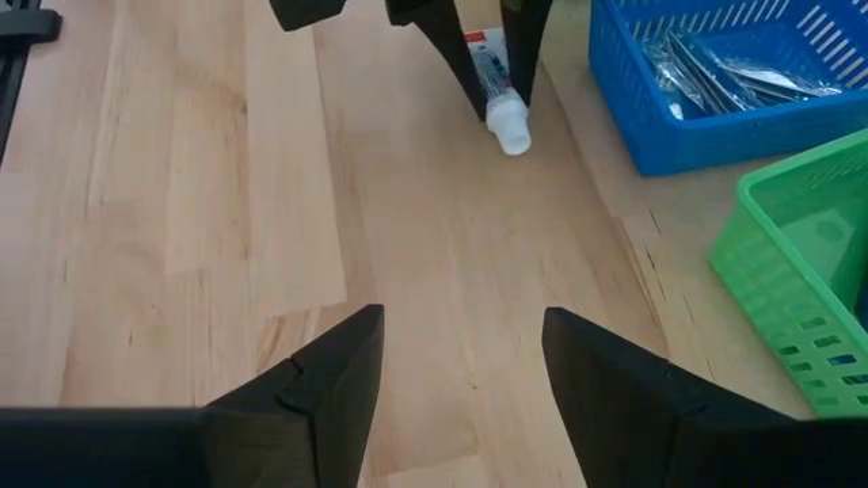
Operator: Compared to the green tray at [788, 258], which way vertically is the blue tray at [800, 34] in the image, down or up?
Options: down | up
Robot: up
Operator: which way should the gripper go, right or left, to line up with the blue tray at [800, 34]?
Options: left | right
Robot: right
Operator: In the photo, does the green tray at [788, 258] sit to the right or to the left of the fingertips?
Options: right | left
Robot: right
Operator: If the blue tray at [800, 34] is the reference, is the green tray at [788, 258] closer to the camera or farther away?
Options: closer | farther
Robot: closer
